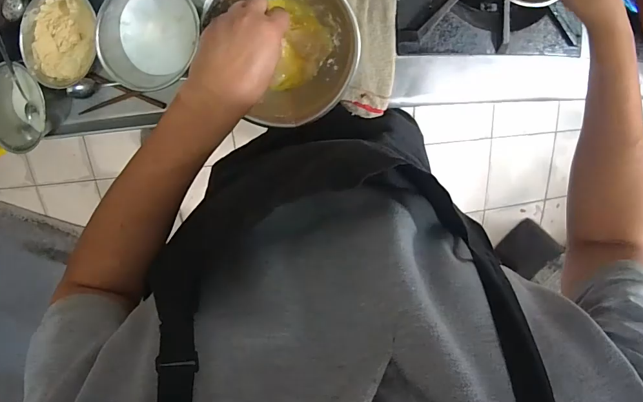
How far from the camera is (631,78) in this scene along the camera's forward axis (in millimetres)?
267

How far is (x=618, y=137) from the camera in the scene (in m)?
0.281

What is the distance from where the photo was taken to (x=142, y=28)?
40.1 centimetres

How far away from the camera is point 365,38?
451 mm

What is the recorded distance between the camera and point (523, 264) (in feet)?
4.938

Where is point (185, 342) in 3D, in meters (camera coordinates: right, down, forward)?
(-0.072, 0.077, 0.195)

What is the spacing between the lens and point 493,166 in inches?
54.88

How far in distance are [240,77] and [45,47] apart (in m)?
0.273

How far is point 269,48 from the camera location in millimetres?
342

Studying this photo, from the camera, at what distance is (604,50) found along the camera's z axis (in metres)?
0.269

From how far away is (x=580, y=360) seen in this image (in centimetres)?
17.6

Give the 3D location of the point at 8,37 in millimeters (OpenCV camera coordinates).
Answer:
(-375, -183, 334)

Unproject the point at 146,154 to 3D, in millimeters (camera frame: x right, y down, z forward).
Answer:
(-155, -38, 327)

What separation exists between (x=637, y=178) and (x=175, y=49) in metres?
0.503
